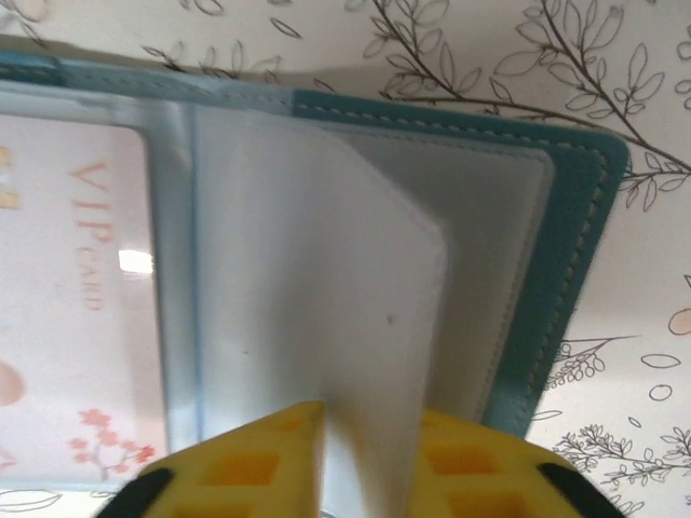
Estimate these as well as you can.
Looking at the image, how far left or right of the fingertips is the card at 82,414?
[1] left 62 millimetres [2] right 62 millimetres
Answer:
1
